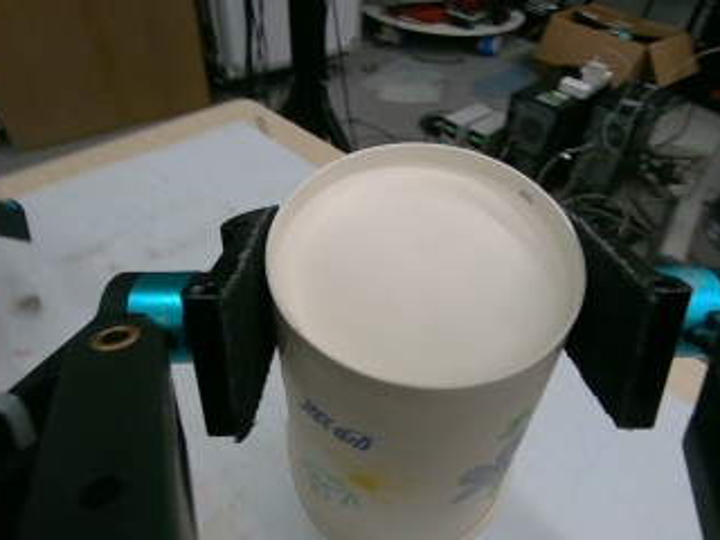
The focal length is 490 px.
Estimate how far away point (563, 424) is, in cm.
37.7
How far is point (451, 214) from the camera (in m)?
0.097
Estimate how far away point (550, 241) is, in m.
0.095
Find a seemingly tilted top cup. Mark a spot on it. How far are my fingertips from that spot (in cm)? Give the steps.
Where the fingertips would meet: at (413, 298), depth ≈ 11.2 cm
Seemingly tilted top cup: at (421, 338), depth ≈ 8.0 cm
Forward = object depth - fingertip depth = 8.0 - 11.2 = -3.2 cm
Right of the fingertips ≈ -0.1 cm
Down from the fingertips ≈ 0.5 cm
Distance = √(forward² + right² + down²) = √((-3.2)² + (-0.1)² + 0.5²) = 3.2 cm
